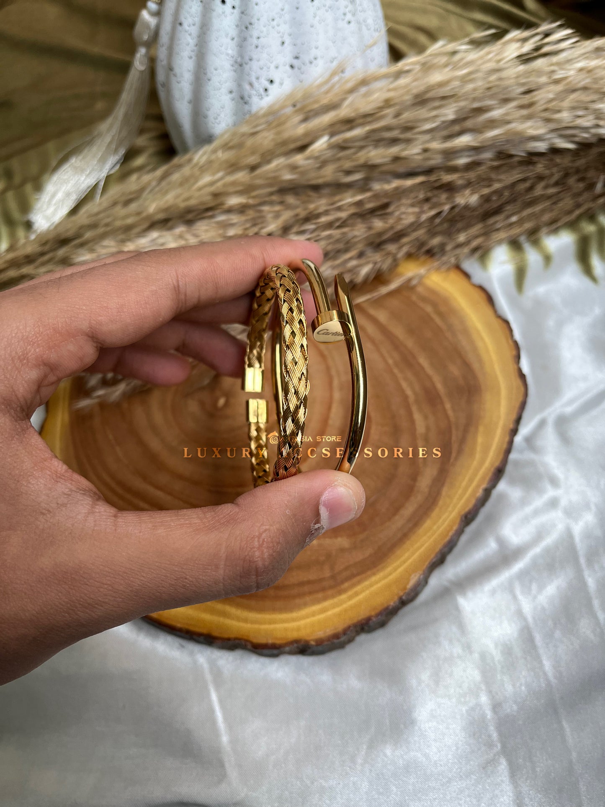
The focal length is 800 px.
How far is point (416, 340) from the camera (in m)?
0.27
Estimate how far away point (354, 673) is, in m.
0.25
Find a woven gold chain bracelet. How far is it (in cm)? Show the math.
Location: (297, 366)
Endpoints: (290, 475), (305, 260)
Size in the image = √((305 − 290)² + (475 − 260)²) = 216 px
True size ≈ 6.1 cm
Depth = focal length × true size / size in the image = 800 × 6.1 / 216 = 22.6 cm
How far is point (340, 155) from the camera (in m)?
0.25
